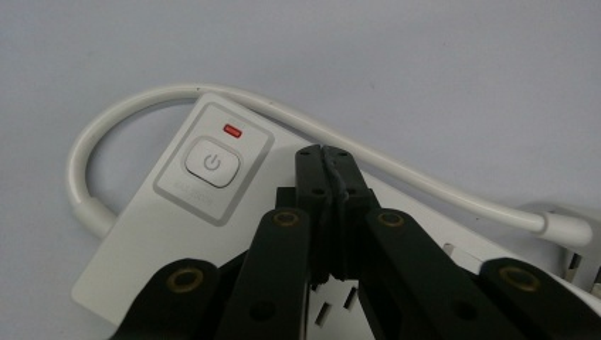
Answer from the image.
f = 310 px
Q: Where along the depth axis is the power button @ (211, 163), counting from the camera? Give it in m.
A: 0.108 metres
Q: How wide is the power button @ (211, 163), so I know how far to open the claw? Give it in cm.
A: 1.8 centimetres
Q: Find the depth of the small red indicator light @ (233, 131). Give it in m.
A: 0.112 metres
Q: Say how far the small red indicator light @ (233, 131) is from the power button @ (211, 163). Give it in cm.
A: 1.4 centimetres
